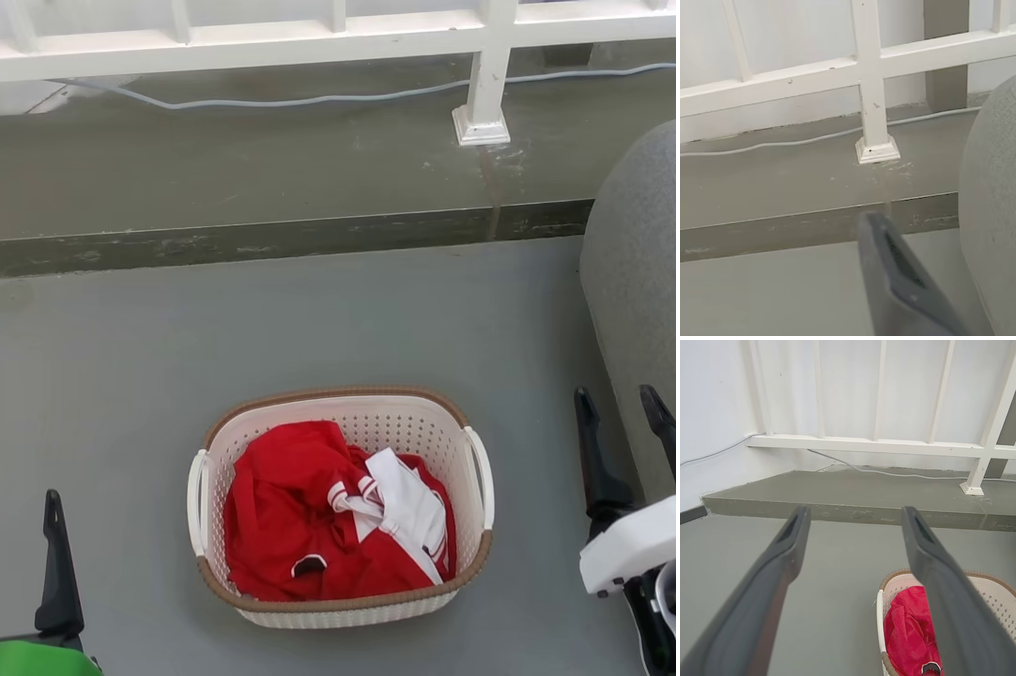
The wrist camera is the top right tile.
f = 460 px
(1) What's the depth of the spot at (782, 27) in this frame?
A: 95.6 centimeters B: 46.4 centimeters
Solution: A: 95.6 centimeters
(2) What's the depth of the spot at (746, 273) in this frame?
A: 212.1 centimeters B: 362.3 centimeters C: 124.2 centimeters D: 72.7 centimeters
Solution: D: 72.7 centimeters
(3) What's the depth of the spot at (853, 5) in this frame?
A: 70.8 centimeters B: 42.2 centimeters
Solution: A: 70.8 centimeters
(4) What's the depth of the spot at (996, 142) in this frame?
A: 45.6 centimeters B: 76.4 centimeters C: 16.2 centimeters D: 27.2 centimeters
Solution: A: 45.6 centimeters
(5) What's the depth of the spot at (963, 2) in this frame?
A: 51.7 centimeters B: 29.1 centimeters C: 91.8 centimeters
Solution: C: 91.8 centimeters
